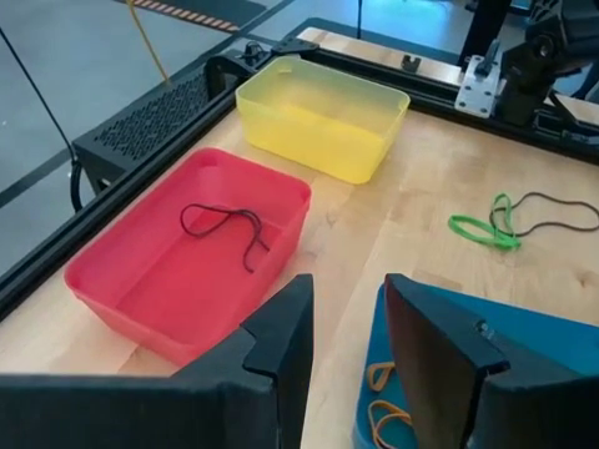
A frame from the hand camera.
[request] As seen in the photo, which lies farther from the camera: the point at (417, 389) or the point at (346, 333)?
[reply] the point at (346, 333)
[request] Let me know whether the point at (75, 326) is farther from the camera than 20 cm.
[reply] yep
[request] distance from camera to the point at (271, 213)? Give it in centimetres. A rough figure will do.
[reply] 42 cm
